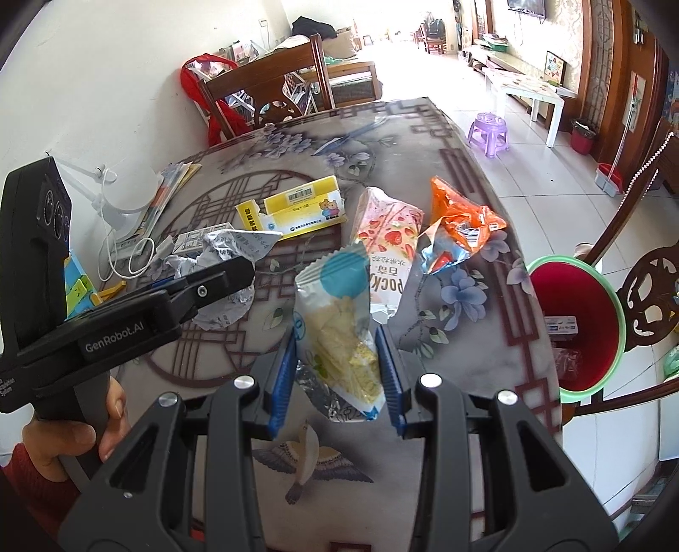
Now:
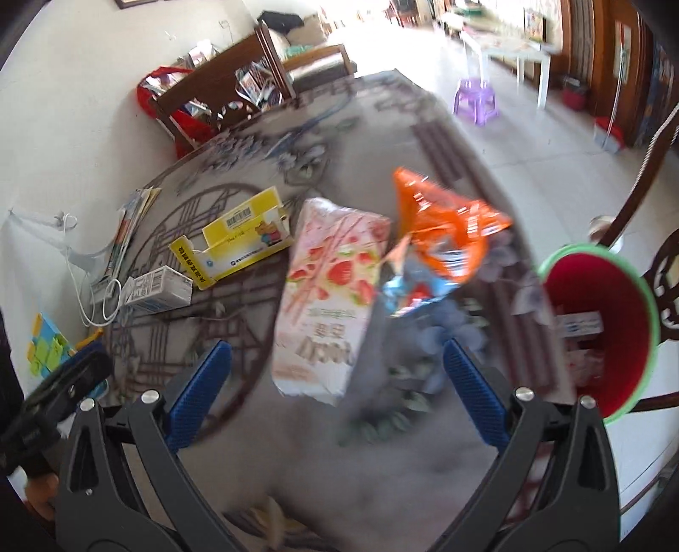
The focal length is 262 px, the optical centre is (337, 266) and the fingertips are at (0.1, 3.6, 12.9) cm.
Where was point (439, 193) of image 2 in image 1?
[460, 198]
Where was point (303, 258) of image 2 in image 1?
[366, 225]
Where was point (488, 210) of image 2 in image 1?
[492, 214]
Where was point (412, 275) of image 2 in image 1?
[440, 246]
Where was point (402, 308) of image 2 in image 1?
[433, 267]
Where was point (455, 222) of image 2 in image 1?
[472, 214]
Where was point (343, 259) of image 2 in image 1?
[395, 229]
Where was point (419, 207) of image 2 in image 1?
[448, 202]
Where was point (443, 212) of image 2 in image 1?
[464, 208]
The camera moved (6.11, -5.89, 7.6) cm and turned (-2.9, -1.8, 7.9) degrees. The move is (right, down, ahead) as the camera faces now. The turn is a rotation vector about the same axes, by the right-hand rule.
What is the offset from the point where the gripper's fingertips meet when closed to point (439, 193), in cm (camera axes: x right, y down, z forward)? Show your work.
Match in image 1: (460, 198)
Lens distortion: too large to triangulate
Depth ~ 20.8 cm
Right of the camera ~ 8.7 cm
Down from the camera ~ -6.2 cm
From the fingertips = (right, down, depth) - fingertips = (8.7, -6.2, 20.8) - (0.1, 3.6, 12.9) = (8.6, -9.8, 7.9) cm
Would closing now pinch that exact spot? no
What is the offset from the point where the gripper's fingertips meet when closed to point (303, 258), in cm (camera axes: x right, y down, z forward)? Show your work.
Match in image 1: (366, 225)
Lens distortion: small
Without the rotation = (366, 225) rotated by (2.9, 1.8, -7.9) degrees = (368, 207)
Shift in x = 368 - 303 = 65 px
Pixels from centre = 368 - 337 = 31 px
Depth = (focal length * move right - pixels from centre * move ahead) / shift = (262 * 6.11 - 31 * 7.6) / 65 = (1600.82 - 235.6) / 65 = 1365.22 / 65 = 21.0 cm
Right of the camera = (x - centre x) * depth / focal length = (303 - 337) * 21.0 / 262 = -2.7 cm
Down from the camera = (y - centre y) * depth / focal length = (258 - 266) * 21.0 / 262 = -0.6 cm
From the fingertips = (right, down, depth) - fingertips = (-2.7, -0.6, 21.0) - (0.1, 3.6, 12.9) = (-2.8, -4.2, 8.1) cm
Would closing now pinch that exact spot? no
